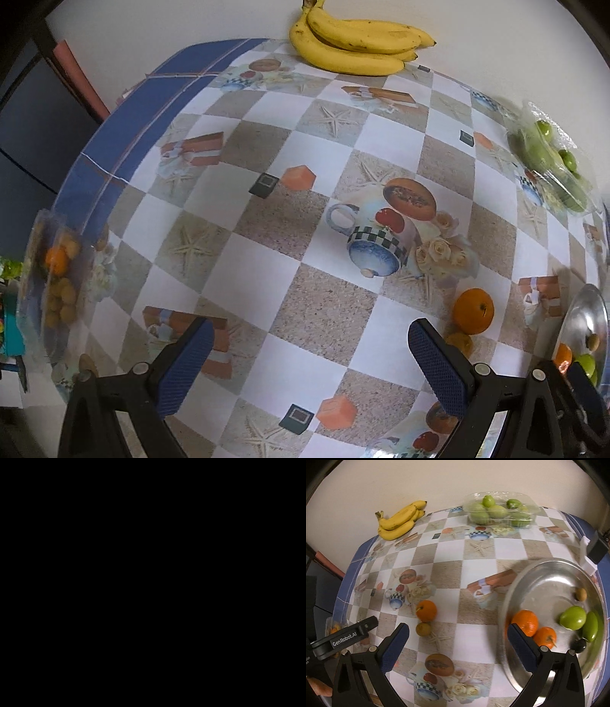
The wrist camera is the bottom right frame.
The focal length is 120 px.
Seen from the camera, pixel (x=441, y=546) lies at a depth of 26.6 cm.
Pixel (x=508, y=568) has a depth from the camera of 19.9 cm.
The depth of pixel (x=547, y=531) is 20.8 cm.
